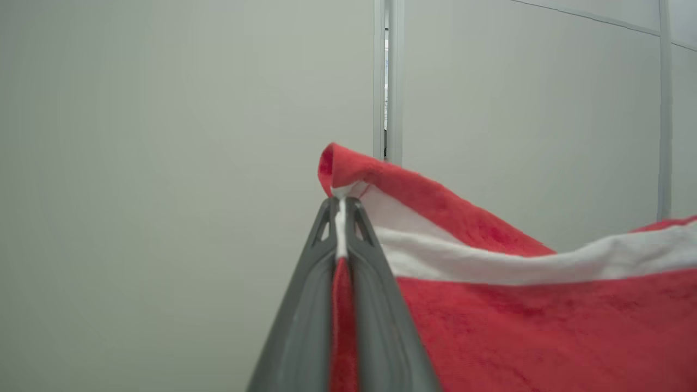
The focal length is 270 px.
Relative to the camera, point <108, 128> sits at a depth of 50.4 cm.
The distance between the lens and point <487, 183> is 73.7 cm.
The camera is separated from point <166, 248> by 53.8 cm.
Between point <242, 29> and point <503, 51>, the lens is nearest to point <242, 29>.
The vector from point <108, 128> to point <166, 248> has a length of 26.1 cm.
